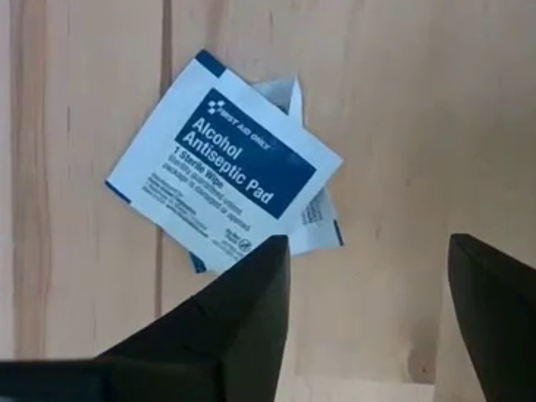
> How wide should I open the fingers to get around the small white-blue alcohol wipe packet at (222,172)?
5.1 centimeters.
